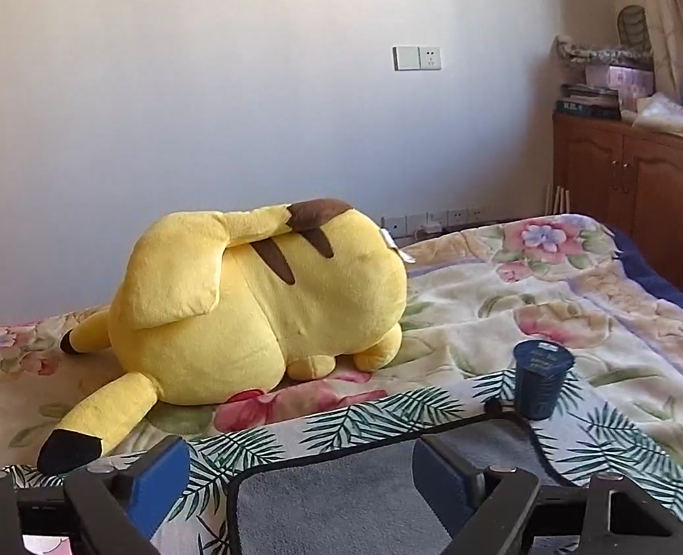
Input: Give me the range from the camera to the spot at (628, 113). (in centimeters) Round it.
Output: 134 cm
Input: Give me the range from the camera to the yellow plush toy at (261, 304). (in centimeters) Round it.
Output: 56 cm
Input: Give me the range from the camera to the palm-leaf cloth at (366, 422). (in centimeters) Round it.
Output: 48 cm
Input: Give me the range from the camera to the grey towel at (333, 507). (in centimeters) Round it.
Output: 37 cm
Input: Give me the range from the camera to the floral blanket at (563, 297). (in centimeters) Round it.
Output: 75 cm
